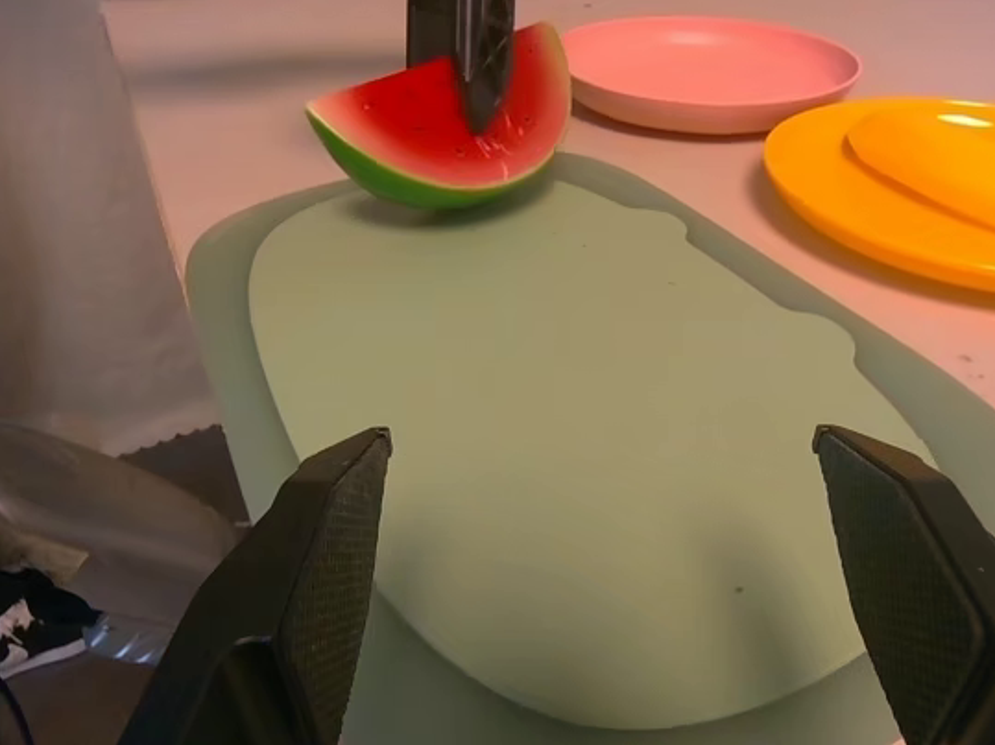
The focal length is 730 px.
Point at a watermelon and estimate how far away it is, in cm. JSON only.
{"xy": [395, 131], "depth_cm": 29.9}
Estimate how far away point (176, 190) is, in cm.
35.5
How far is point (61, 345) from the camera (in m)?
0.929
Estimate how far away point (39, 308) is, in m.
0.890
